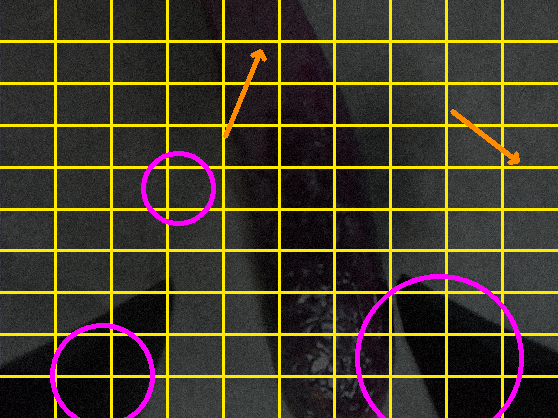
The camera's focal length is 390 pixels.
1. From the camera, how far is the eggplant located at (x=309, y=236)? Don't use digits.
eleven centimetres
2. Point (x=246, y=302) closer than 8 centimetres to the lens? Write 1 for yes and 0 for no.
0
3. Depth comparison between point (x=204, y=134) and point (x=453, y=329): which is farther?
point (x=204, y=134)
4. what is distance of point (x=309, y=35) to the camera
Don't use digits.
eleven centimetres
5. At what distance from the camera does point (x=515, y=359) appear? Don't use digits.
seven centimetres
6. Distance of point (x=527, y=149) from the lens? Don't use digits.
fifteen centimetres
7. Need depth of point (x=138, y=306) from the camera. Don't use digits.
ten centimetres
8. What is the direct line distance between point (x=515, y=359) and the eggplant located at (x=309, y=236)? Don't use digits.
five centimetres
